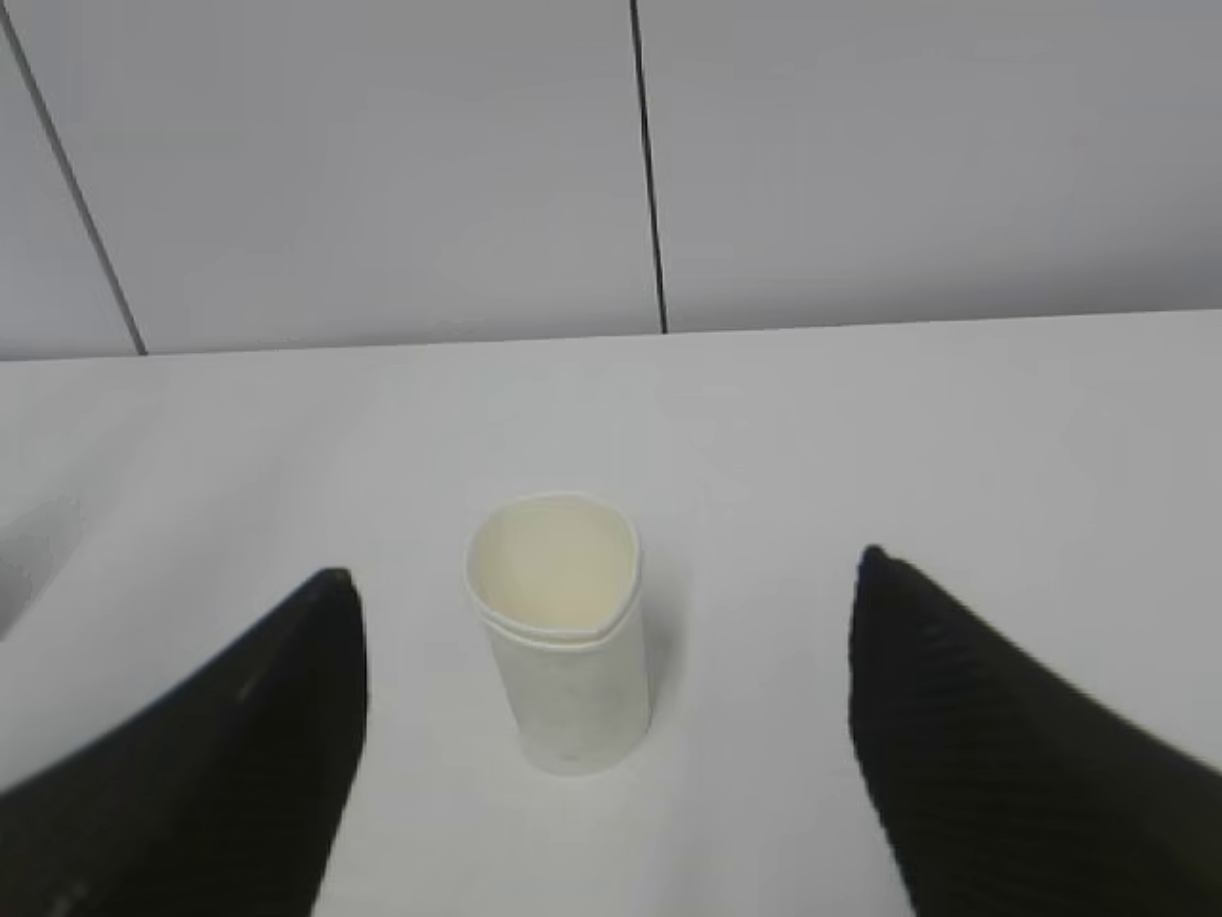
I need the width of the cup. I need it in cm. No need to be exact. 5 cm
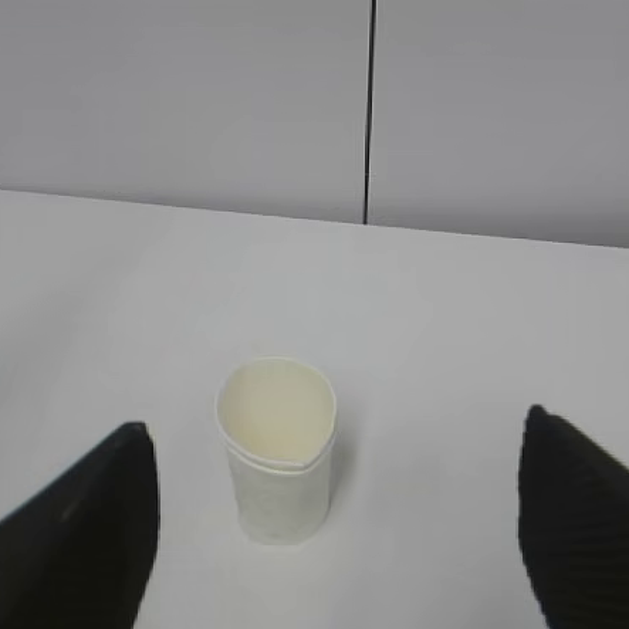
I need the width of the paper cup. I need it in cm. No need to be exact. 5 cm
